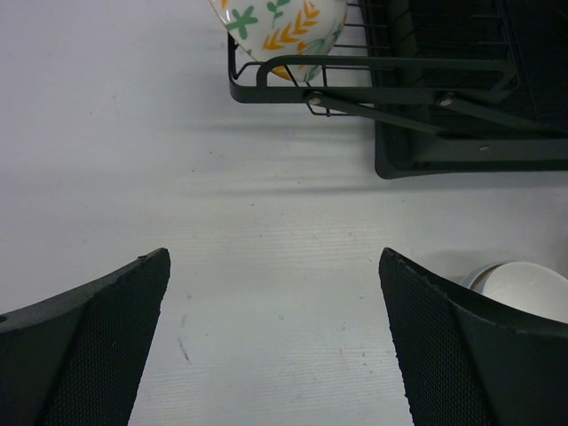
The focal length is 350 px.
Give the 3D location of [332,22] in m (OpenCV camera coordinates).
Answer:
(0.028, -0.126, 0.225)

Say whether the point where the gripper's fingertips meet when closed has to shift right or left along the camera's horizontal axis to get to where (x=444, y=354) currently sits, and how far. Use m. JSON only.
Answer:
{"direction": "right", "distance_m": 0.049}

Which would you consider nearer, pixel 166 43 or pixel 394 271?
pixel 394 271

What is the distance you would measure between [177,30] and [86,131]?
0.527ft

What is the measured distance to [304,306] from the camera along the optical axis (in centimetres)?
35.4

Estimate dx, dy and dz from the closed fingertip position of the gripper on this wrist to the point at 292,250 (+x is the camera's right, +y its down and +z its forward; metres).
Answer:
(0.011, 0.012, 0.217)

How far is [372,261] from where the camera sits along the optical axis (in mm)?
372

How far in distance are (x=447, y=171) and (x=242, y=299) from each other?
25.6 cm

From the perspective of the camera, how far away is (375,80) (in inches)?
15.26

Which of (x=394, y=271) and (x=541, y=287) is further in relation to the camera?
(x=541, y=287)

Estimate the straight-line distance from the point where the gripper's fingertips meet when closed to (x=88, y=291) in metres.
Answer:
0.071

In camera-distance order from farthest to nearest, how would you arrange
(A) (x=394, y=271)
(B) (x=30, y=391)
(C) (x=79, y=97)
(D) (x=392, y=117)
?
(C) (x=79, y=97) → (D) (x=392, y=117) → (A) (x=394, y=271) → (B) (x=30, y=391)

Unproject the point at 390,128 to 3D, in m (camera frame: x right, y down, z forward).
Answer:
(0.102, -0.089, 0.350)

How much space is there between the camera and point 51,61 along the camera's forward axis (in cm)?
38.3

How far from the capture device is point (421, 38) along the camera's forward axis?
0.307 meters

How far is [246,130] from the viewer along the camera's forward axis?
39.0cm

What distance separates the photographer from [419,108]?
0.272 meters

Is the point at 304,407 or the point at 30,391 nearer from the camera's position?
the point at 30,391

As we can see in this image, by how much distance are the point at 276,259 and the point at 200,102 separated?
0.646 ft

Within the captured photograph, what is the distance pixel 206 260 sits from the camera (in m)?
0.353

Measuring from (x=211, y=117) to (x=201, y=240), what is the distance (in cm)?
14.0

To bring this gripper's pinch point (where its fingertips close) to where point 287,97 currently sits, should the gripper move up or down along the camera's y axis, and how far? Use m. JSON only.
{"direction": "up", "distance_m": 0.104}

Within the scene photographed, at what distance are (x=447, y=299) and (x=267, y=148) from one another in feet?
1.047

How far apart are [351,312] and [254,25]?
0.906ft

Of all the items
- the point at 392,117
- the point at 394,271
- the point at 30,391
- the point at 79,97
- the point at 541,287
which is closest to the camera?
the point at 30,391

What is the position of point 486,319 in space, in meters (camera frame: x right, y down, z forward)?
(0.044, 0.023, 0.076)

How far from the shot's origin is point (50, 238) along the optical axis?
1.120ft
